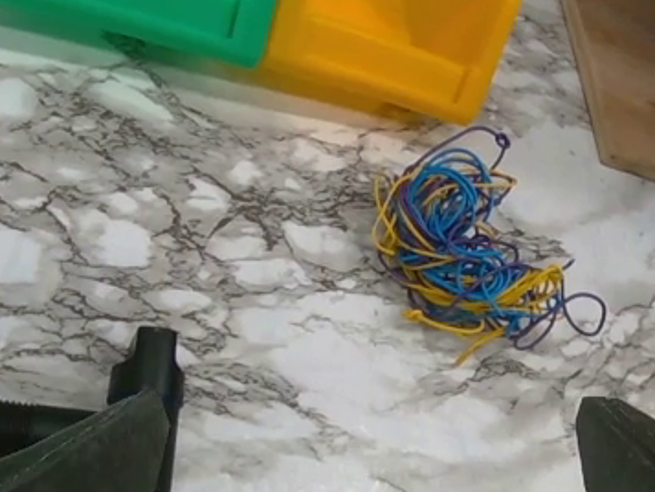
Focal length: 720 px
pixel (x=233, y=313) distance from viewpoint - 0.30 m.
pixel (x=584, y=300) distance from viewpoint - 0.41 m.
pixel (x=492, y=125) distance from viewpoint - 0.44 m.
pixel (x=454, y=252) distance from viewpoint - 0.32 m.
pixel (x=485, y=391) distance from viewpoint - 0.34 m.
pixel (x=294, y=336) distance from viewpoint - 0.31 m.
